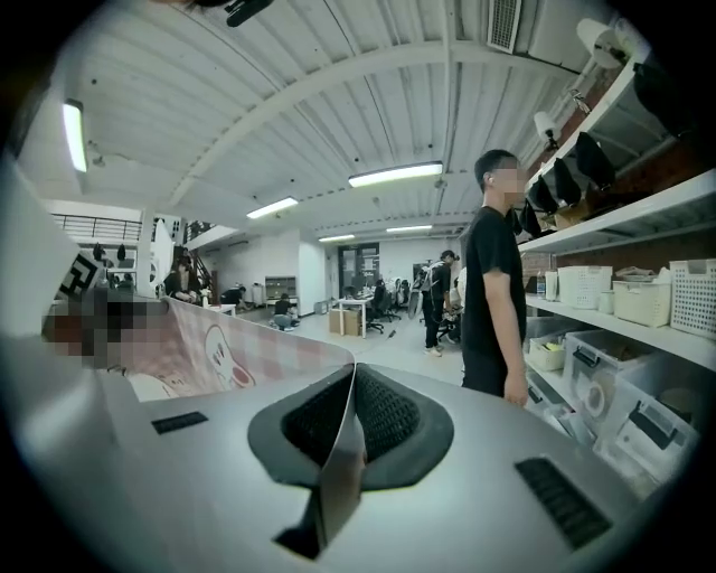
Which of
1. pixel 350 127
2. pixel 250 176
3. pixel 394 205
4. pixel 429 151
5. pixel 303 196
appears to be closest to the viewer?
pixel 350 127

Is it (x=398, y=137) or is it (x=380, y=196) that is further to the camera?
(x=380, y=196)

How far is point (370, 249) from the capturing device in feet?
17.446

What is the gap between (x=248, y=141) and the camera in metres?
1.459

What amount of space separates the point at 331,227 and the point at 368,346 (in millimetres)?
3887

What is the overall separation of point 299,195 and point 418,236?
12.038 feet

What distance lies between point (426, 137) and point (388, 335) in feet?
10.943

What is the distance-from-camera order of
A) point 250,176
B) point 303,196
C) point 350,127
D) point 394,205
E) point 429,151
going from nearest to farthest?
point 350,127, point 429,151, point 250,176, point 303,196, point 394,205

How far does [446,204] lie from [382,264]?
258.2cm

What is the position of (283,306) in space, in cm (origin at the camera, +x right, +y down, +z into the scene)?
(-170.2, 50.7, 365.8)

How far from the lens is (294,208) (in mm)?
3595

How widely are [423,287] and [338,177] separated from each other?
7.342ft

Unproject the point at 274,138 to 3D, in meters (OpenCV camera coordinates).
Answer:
(-0.985, -1.719, 1.507)

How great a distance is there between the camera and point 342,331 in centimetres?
337.9

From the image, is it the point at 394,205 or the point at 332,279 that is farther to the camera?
the point at 332,279

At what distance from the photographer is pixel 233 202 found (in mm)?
2805

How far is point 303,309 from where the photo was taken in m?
5.014

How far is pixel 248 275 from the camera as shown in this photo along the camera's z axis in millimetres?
5292

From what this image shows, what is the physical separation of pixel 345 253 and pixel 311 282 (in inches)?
57.18

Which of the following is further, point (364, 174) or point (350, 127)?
point (364, 174)

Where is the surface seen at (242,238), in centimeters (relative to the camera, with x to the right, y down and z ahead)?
(-412.7, -160.1, 523.5)

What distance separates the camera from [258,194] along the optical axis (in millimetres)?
2749

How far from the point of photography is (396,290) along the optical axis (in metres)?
4.430
